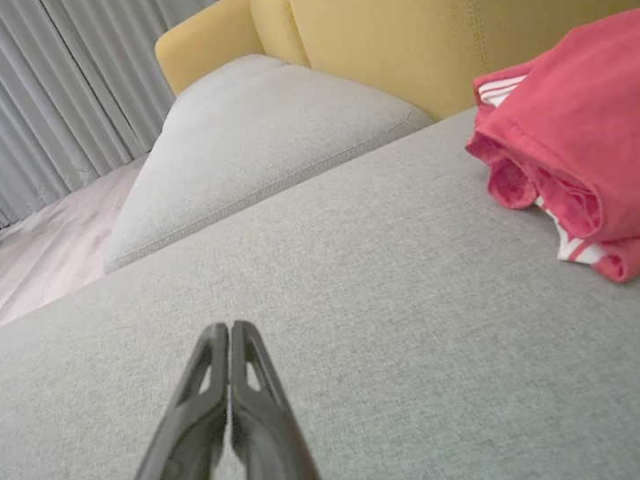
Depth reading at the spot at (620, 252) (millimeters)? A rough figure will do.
211 millimeters

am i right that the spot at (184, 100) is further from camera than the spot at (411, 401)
yes

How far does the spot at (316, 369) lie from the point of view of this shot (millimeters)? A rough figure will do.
218 millimeters

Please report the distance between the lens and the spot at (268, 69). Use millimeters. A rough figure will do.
1630 millimeters

